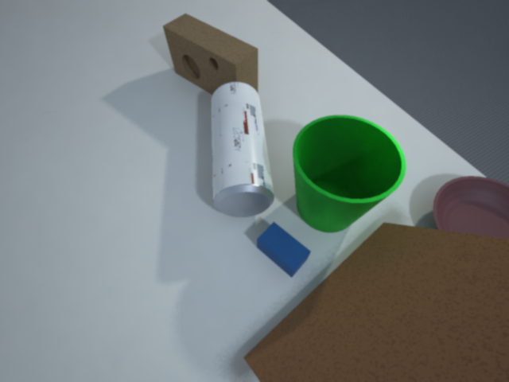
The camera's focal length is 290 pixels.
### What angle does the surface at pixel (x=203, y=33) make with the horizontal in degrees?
About 0 deg.

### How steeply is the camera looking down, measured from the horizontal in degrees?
About 58 deg.

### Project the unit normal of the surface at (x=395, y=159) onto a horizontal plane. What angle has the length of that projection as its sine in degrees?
About 81 deg.

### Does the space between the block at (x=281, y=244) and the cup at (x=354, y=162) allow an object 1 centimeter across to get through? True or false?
True.

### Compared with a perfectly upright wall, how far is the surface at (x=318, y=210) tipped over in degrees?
About 9 deg.

